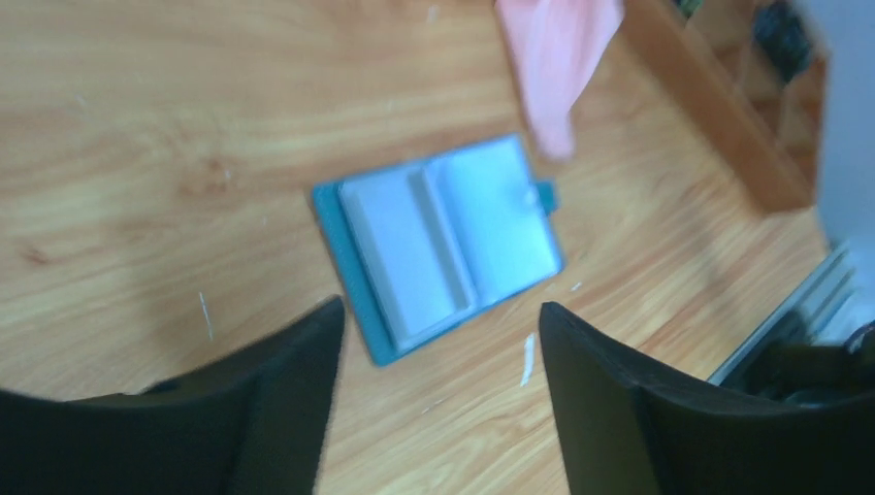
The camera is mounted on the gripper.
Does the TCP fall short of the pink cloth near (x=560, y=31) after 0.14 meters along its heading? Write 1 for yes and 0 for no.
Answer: 1
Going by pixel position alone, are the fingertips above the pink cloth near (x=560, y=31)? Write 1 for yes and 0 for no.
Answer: 0
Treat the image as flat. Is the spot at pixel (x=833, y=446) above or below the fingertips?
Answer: below
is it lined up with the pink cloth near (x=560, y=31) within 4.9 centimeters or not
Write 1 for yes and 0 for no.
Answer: 0
